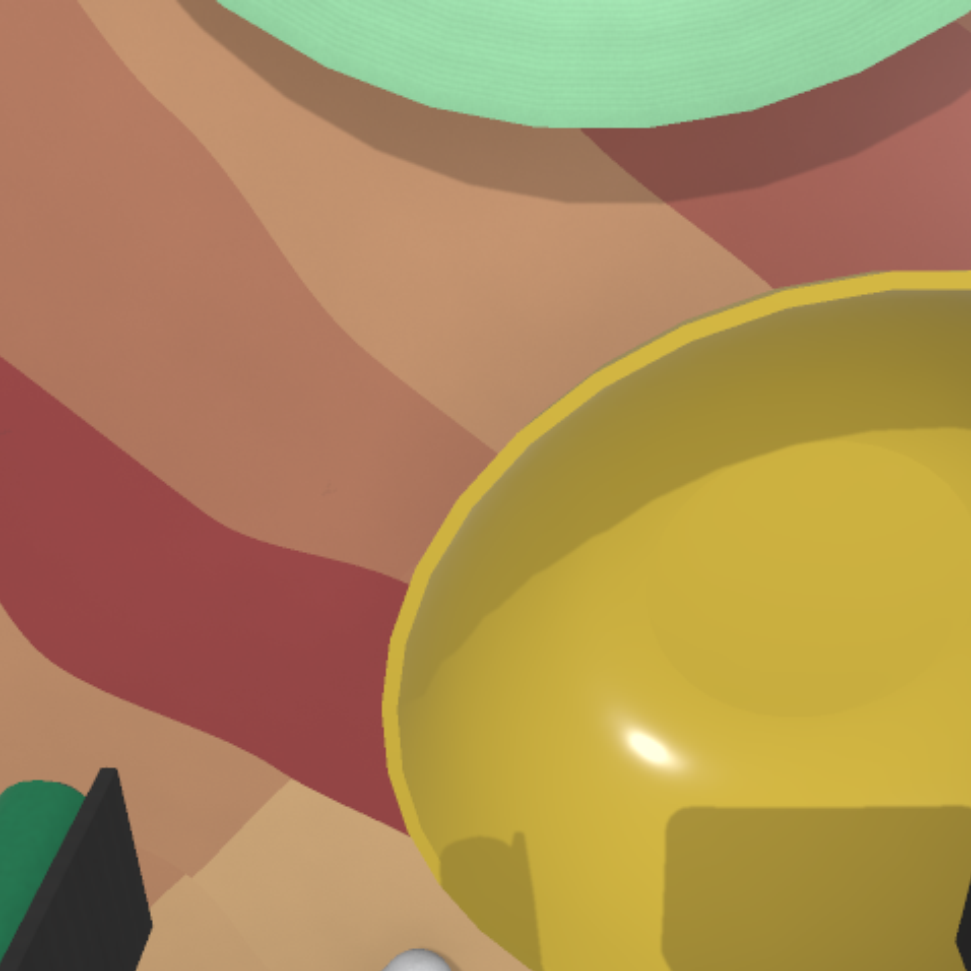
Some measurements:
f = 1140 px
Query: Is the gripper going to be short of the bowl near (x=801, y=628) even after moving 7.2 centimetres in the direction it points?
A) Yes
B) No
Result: A) Yes
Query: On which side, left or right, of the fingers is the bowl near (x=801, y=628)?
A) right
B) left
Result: A) right
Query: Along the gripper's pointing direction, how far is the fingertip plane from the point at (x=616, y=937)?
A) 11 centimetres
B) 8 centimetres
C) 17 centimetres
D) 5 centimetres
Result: A) 11 centimetres
